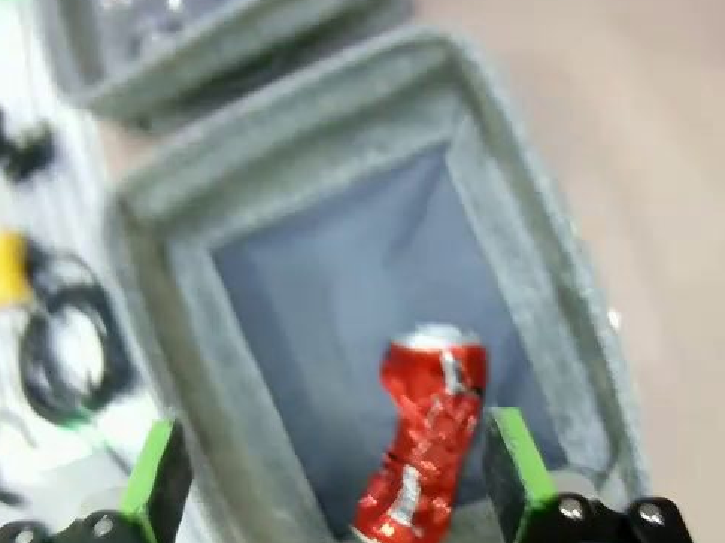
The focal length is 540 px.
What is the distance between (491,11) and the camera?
0.330 m

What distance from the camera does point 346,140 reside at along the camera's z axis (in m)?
0.317

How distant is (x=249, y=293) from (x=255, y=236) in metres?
0.036

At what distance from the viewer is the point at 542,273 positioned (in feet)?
0.994

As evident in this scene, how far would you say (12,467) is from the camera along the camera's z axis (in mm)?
503

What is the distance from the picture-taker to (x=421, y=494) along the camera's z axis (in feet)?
0.922

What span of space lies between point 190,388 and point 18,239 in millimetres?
364

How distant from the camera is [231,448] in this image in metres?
0.315

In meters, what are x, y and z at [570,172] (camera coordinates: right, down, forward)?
(0.130, -0.061, 0.319)

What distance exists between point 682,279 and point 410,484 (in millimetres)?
208

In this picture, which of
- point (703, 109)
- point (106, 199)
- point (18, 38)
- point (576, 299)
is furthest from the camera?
point (18, 38)

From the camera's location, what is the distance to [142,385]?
506 millimetres

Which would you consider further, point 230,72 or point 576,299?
point 230,72

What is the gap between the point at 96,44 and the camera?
0.307 metres

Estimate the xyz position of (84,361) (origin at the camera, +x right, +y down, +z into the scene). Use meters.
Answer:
(-0.290, 0.095, 0.514)

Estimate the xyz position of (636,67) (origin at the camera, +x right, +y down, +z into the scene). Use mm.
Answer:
(183, -133, 313)

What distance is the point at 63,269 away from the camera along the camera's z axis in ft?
1.748

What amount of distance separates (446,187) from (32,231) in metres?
0.481

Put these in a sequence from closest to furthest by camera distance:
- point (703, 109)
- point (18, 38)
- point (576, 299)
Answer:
1. point (576, 299)
2. point (703, 109)
3. point (18, 38)

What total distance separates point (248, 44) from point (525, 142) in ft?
0.530

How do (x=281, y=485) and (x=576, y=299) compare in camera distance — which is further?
(x=281, y=485)

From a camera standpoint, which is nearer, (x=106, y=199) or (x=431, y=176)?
(x=106, y=199)

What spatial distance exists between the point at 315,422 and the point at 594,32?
1.032ft
